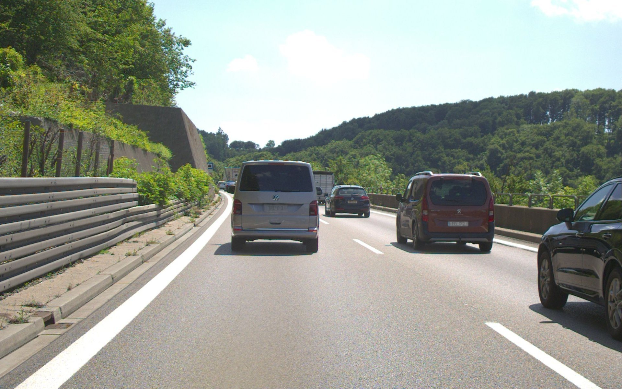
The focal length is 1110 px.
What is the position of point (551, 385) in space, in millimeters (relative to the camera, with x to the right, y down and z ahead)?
(1841, 1472, 8426)

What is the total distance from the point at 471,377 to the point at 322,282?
798cm

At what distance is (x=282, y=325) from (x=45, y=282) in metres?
3.95

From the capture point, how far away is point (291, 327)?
11585 millimetres

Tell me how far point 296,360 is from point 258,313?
3304mm

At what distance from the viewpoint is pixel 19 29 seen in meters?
59.4

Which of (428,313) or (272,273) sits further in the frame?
(272,273)

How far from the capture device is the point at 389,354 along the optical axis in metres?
9.84

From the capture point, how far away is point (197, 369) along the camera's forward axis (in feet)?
29.3

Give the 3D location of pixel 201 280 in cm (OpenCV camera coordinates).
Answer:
(-161, 134, 1665)

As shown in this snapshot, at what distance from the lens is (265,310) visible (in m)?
13.0

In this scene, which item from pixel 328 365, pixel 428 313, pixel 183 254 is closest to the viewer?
pixel 328 365

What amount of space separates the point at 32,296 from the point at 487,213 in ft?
44.7

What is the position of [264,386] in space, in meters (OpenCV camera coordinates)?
(-0.33, 1.44, 8.18)

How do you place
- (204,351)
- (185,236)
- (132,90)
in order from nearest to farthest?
(204,351), (185,236), (132,90)

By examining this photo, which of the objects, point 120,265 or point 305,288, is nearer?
point 305,288

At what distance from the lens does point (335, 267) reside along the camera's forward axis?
1936cm

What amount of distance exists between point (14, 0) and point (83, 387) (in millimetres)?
55835

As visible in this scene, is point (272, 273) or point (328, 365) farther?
point (272, 273)

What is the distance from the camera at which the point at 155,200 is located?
30.6m

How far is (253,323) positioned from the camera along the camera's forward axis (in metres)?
11.9

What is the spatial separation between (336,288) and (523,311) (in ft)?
10.8

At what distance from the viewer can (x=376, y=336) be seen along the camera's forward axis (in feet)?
35.7
